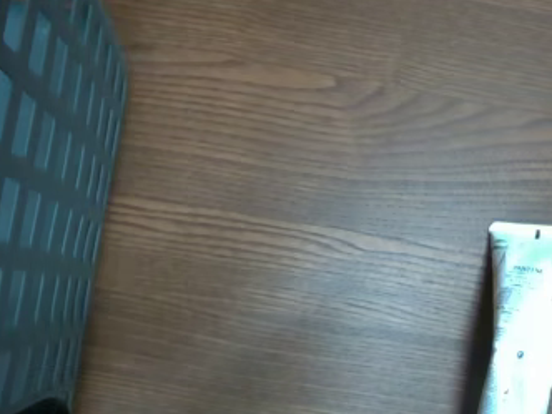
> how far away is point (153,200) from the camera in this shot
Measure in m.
0.422 m
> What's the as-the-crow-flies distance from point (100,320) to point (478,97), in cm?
34.0 cm
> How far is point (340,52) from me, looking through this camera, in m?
0.440 m
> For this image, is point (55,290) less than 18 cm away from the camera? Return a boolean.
false
